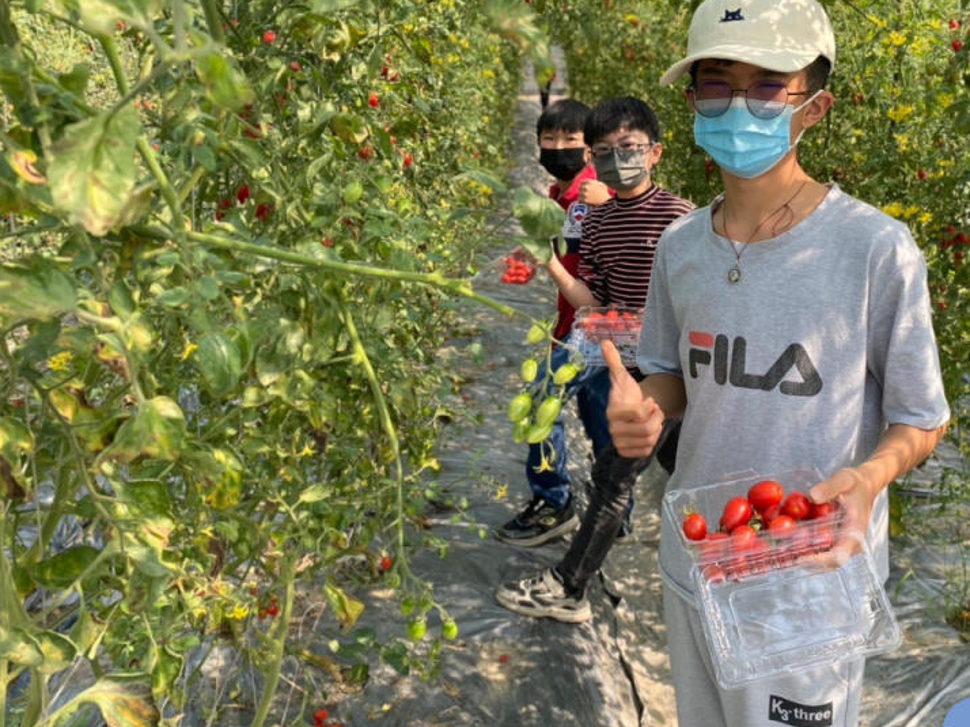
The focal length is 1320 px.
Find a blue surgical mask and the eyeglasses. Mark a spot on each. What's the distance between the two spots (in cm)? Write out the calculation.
Blue surgical mask: at (746, 137), depth ≈ 166.6 cm
Eyeglasses: at (754, 98), depth ≈ 166.6 cm
Gap in the image plane ≈ 5.1 cm
Depth gap = 166.6 - 166.6 = 0.0 cm
Distance = sqrt(gap in the image plane^2 + depth gap^2) = sqrt(5.1^2 + 0.0^2) = 5.1 cm
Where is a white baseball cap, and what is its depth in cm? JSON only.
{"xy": [758, 29], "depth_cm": 162.5}
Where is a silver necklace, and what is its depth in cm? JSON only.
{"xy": [766, 218], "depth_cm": 169.6}
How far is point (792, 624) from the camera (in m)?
1.645
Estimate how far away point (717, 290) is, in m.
1.684
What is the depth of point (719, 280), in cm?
168.8
